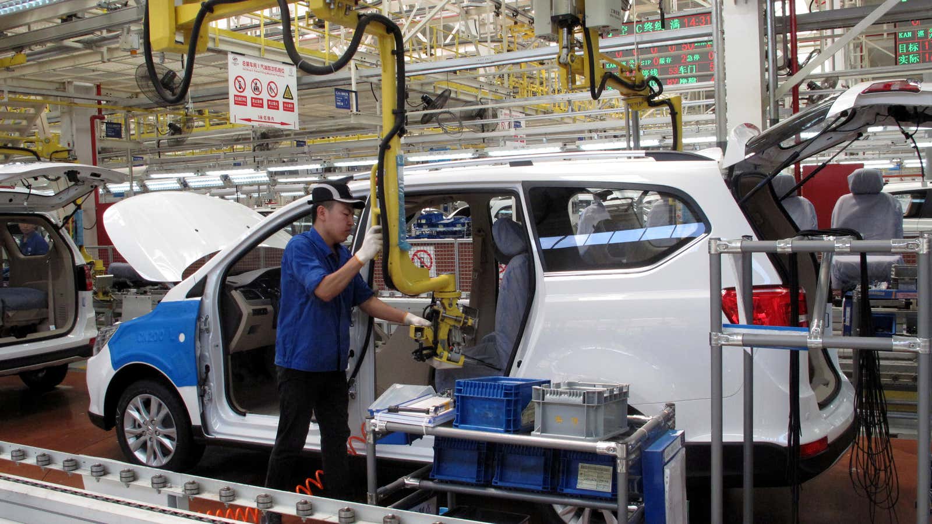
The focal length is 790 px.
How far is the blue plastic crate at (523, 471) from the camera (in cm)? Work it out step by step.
Opposite edges: (494, 468), (555, 468)
Real size ≈ 23.1 cm
Size in pixels = 555 − 494 = 61 px
Depth = focal length × real size / size in pixels = 790 × 23.1 / 61 = 299.2 cm
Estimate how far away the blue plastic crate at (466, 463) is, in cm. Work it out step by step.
Opposite edges: (433, 458), (493, 464)
Real size ≈ 23.5 cm
Size in pixels = √((493 − 433)² + (464 − 458)²) = 60 px
Depth = focal length × real size / size in pixels = 790 × 23.5 / 60 = 309.4 cm
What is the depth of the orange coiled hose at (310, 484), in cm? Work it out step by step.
Opposite edges: (294, 492), (322, 471)
Real size ≈ 16.7 cm
Size in pixels = √((322 − 294)² + (492 − 471)²) = 35 px
Depth = focal length × real size / size in pixels = 790 × 16.7 / 35 = 376.9 cm
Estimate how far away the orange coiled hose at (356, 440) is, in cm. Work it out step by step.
Opposite edges: (363, 422), (352, 455)
Real size ≈ 18.4 cm
Size in pixels = √((363 − 352)² + (455 − 422)²) = 35 px
Depth = focal length × real size / size in pixels = 790 × 18.4 / 35 = 415.3 cm
